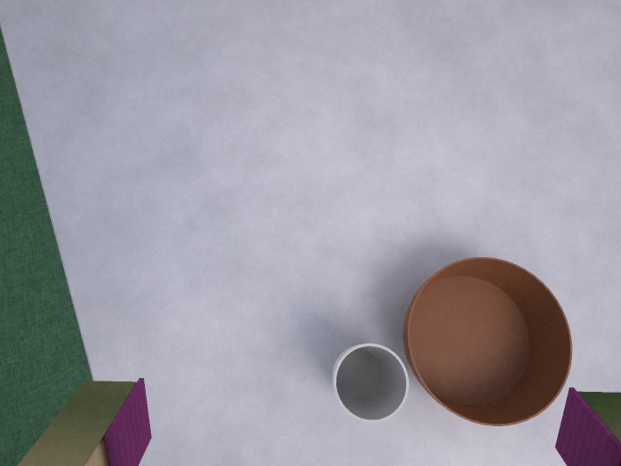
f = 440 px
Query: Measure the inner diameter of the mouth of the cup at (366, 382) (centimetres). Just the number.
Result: 4.3
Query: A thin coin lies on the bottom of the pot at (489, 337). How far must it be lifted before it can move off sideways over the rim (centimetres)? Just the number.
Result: 4.3
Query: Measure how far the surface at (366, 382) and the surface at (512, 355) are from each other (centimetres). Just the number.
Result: 11.3
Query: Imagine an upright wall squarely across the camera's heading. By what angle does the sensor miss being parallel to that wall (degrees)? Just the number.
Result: 76
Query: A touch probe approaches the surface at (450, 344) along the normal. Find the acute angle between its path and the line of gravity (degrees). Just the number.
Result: 0
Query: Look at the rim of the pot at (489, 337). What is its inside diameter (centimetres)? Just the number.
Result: 10.7
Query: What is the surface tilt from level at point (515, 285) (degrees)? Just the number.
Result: 81
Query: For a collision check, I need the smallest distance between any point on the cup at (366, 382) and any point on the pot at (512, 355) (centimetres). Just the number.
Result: 1.0
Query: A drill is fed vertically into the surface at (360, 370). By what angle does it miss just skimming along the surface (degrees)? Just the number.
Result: 90
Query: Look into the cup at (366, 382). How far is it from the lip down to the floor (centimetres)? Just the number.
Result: 6.5
